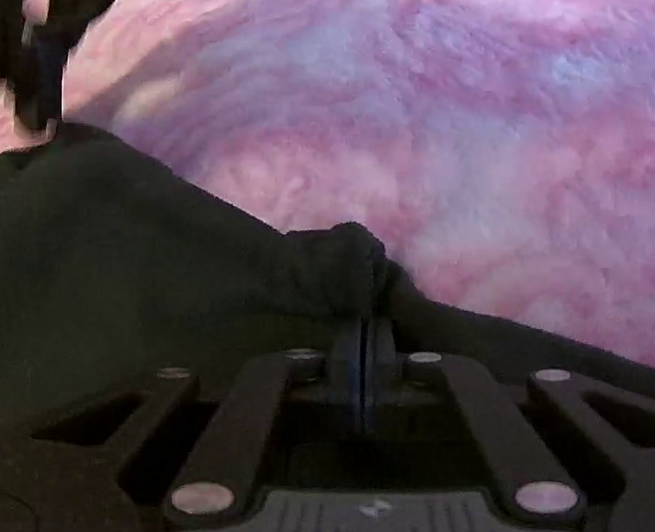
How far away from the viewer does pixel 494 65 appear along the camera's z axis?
0.170 metres

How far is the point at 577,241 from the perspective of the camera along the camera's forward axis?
13.3 centimetres

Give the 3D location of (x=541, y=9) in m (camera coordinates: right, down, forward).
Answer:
(0.071, -0.085, 0.175)

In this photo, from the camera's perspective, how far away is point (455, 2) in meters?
0.191

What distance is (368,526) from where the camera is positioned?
59 mm

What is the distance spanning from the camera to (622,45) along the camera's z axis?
156 mm

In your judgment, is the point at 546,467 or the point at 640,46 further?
the point at 640,46

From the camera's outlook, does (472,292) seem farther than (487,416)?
Yes

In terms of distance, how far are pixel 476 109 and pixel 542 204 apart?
0.129 ft

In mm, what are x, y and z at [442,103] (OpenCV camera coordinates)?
(34, -49, 170)

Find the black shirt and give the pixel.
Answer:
(96, 259)

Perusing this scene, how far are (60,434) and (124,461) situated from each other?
16 millimetres

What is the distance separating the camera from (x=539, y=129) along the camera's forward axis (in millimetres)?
153

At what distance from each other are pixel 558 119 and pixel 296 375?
4.11 inches

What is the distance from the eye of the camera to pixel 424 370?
10.0 centimetres

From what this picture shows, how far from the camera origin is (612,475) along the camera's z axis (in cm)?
6.4

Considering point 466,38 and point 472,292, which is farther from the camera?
point 466,38

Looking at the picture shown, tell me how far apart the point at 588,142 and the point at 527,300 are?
0.049m
